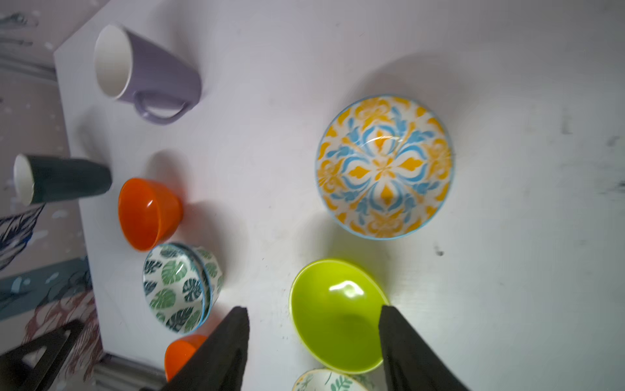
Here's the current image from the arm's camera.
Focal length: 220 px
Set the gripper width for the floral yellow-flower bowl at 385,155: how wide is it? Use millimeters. approx. 123 mm
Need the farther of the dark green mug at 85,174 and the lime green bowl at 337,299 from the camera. the dark green mug
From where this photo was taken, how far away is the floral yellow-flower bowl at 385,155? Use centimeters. approx. 23.1 cm
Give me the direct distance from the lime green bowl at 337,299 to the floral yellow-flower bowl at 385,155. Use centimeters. approx. 16.6 cm
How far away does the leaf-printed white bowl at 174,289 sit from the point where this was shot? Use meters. approx. 0.338 m
